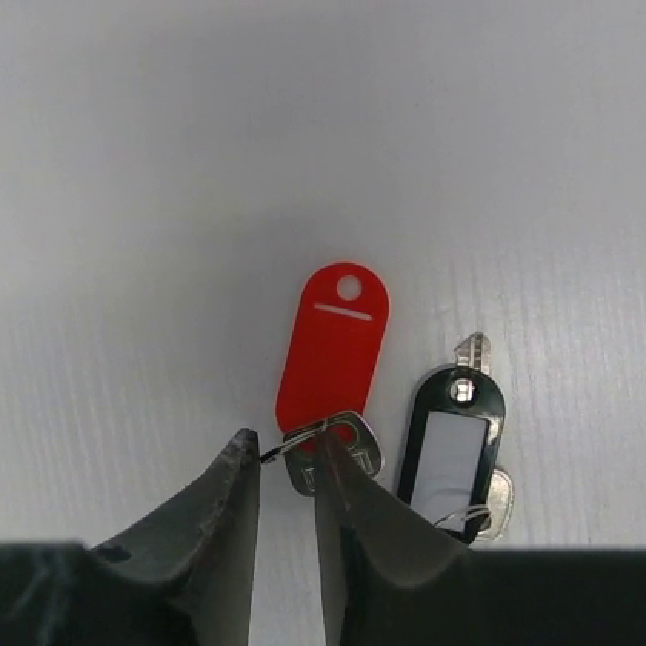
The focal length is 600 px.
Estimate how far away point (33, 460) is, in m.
0.17
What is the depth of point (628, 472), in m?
0.15
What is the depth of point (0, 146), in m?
0.15
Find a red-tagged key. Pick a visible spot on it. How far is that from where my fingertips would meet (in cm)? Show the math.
Where the fingertips would meet: pixel (287, 444), depth ~ 14.9 cm
Red-tagged key: pixel (343, 311), depth ~ 14.8 cm
Forward = object depth - fingertip depth = 14.8 - 14.9 = -0.1 cm
Right of the fingertips ~ 1.4 cm
Down from the fingertips ~ -3.3 cm
Straight-line distance = sqrt(forward**2 + right**2 + down**2) = sqrt((-0.1)**2 + 1.4**2 + (-3.3)**2) = 3.6 cm
